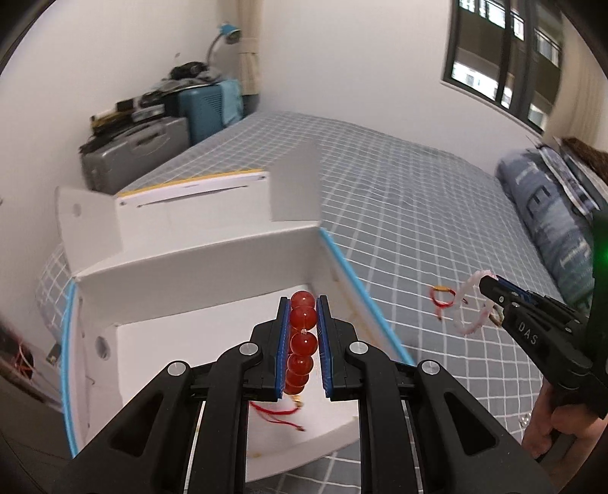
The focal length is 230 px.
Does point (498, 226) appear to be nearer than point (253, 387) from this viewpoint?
No

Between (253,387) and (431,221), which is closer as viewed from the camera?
(253,387)

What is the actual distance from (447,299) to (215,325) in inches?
16.00

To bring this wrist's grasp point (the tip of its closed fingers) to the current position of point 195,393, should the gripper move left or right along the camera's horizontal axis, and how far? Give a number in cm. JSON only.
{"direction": "left", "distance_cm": 3.5}

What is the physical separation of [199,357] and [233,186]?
1.099ft

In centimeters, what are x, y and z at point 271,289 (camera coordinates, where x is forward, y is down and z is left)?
(34.5, 5.9, 4.7)

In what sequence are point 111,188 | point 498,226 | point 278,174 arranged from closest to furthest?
point 278,174, point 111,188, point 498,226

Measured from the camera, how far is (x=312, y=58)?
903mm

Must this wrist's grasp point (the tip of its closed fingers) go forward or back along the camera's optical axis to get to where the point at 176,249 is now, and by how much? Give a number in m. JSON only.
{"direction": "forward", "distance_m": 0.102}

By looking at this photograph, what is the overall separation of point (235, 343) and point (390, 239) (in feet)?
1.282

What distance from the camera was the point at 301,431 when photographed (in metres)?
0.214

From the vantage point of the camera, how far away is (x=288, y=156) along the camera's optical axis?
0.370 meters

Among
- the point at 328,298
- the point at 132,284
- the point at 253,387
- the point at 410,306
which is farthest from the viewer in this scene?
the point at 410,306

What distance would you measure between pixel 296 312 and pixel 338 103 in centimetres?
122.2

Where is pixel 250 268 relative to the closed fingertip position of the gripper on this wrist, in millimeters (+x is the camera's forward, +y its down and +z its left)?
(166, -11, 66)

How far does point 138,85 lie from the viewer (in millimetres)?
640

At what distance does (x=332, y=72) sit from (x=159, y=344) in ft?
4.185

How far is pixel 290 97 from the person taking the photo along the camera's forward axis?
1083mm

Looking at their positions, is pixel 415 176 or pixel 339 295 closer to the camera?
pixel 339 295

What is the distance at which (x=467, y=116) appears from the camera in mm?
813

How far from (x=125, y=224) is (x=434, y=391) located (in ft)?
1.714

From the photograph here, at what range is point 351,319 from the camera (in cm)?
26.0

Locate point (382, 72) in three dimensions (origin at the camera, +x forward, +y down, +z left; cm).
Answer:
(85.0, -86.9, -38.9)

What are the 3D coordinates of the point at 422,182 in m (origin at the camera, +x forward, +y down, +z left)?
(0.790, -0.259, -0.463)

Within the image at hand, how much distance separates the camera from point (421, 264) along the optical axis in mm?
451

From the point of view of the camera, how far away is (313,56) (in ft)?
2.921

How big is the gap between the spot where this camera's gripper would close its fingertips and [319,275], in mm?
198
